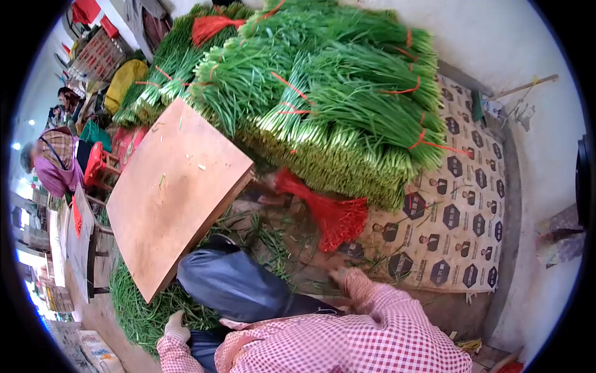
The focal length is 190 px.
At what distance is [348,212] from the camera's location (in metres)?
0.704

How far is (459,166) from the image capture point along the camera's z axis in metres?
0.769

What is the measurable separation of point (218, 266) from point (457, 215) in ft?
3.411

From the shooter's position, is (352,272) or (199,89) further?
(199,89)

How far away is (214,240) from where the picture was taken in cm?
96.8

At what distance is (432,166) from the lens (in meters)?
0.491

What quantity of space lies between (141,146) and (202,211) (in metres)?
0.448

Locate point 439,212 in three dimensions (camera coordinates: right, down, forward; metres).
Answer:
(0.672, 0.143, 0.733)

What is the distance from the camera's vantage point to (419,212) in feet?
2.442

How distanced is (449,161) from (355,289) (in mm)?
840

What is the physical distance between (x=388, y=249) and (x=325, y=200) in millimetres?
358

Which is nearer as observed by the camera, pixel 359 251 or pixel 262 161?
pixel 359 251

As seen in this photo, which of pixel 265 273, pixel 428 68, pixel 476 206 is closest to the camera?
pixel 265 273

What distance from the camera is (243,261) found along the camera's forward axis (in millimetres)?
431

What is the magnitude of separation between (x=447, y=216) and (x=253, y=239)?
0.945m

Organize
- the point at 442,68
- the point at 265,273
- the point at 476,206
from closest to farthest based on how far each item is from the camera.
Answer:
the point at 265,273 → the point at 476,206 → the point at 442,68

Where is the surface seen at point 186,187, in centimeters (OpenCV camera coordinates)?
(-31.6, 1.3, 46.3)

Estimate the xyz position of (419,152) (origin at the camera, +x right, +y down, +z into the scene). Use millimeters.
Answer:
(360, -88, 490)

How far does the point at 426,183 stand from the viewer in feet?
2.545

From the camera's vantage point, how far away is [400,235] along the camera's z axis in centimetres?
73.3

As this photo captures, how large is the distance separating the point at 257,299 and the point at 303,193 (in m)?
0.494

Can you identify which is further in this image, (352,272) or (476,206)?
(476,206)

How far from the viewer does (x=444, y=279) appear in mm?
629
